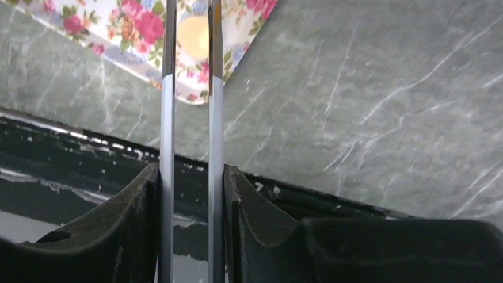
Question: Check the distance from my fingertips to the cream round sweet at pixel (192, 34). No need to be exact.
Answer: 6 in

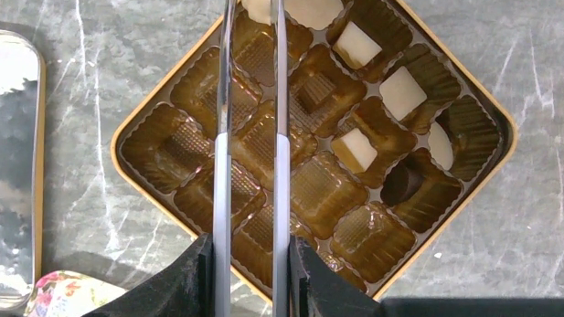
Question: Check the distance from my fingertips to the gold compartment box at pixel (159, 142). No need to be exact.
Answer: 6 in

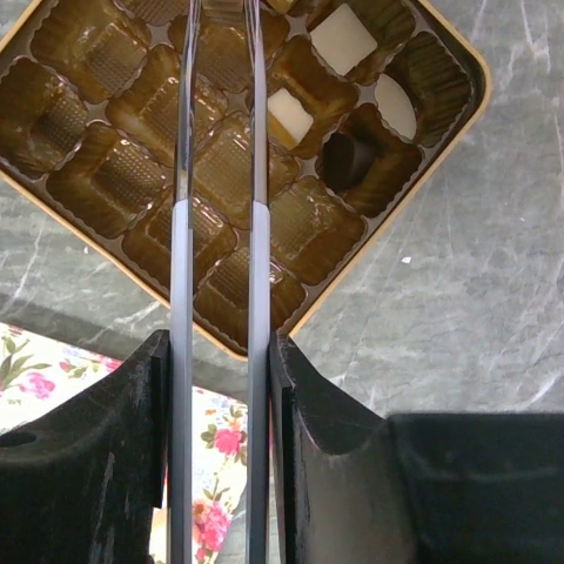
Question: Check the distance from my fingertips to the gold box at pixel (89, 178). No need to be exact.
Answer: 6 in

